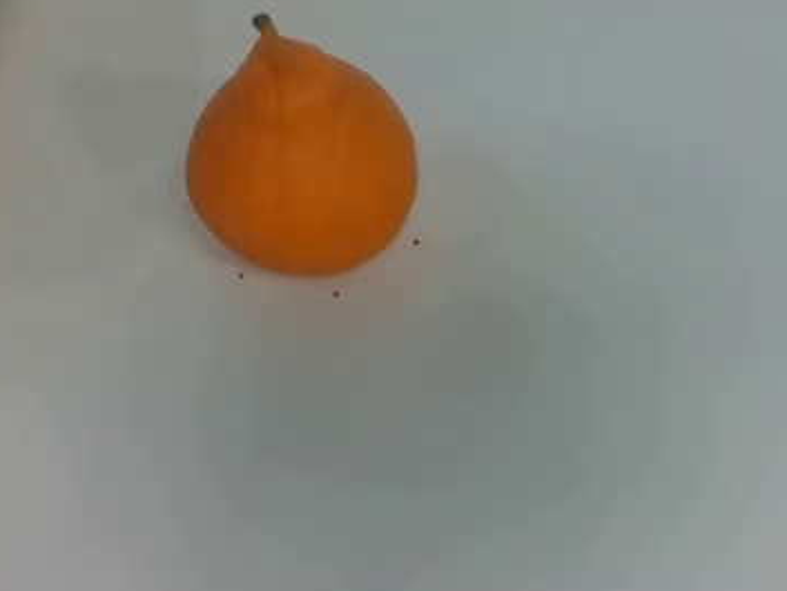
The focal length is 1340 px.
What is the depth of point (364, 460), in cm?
44.1
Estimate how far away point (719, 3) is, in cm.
59.5
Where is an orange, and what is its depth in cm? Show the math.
Position in the image: (304, 159)
Opposite edges: (205, 108), (403, 224)
Span in the image = √((403 - 205)² + (224 - 108)²) = 229 px
Physical span ≈ 8.1 cm
Depth = focal length · physical span / span in the image = 1340 · 8.1 / 229 = 47.4 cm
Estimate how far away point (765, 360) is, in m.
0.462
